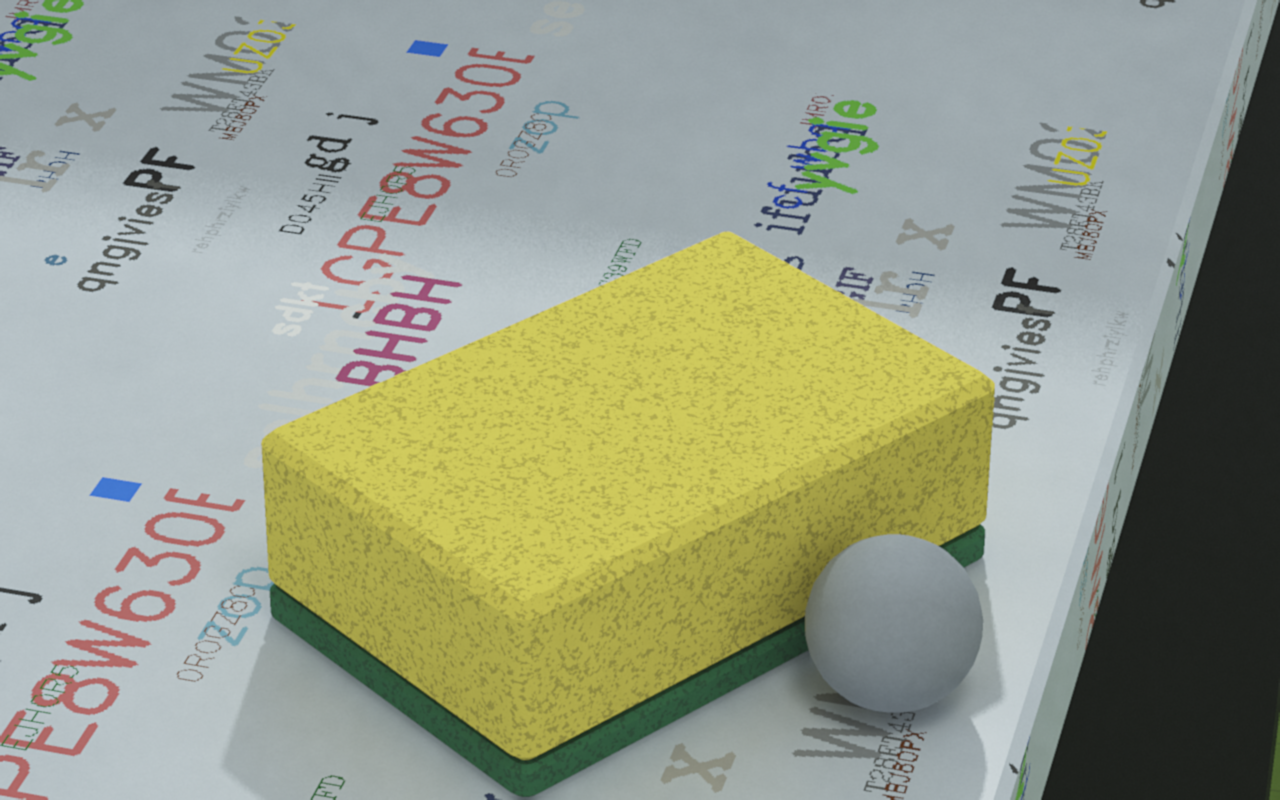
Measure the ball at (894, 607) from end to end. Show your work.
Real size ≈ 2.6 cm
Edge pixels: (894, 534), (894, 712)
Size in pixels = 712 − 534 = 178 px
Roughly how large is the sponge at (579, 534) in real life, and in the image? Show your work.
Real size ≈ 10.9 cm
Edge pixels: (318, 649), (968, 364)
Size in pixels = √((968 − 318)² + (649 − 364)²) = 710 px
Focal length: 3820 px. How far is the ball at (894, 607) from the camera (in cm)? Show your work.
Depth = focal length × real size ÷ size in pixels = 3820 × 2.6 ÷ 178 = 55.8 cm
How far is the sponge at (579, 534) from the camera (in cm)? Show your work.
Depth = focal length × real size ÷ size in pixels = 3820 × 10.9 ÷ 710 = 58.6 cm
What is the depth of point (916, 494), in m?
0.59
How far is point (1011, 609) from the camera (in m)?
0.60
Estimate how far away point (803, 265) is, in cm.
68.6
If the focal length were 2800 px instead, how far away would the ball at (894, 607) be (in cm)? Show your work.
Depth = focal length × real size ÷ size in pixels = 2800 × 2.6 ÷ 178 = 40.9 cm
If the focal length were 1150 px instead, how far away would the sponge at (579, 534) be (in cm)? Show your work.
Depth = focal length × real size ÷ size in pixels = 1150 × 10.9 ÷ 710 = 17.7 cm
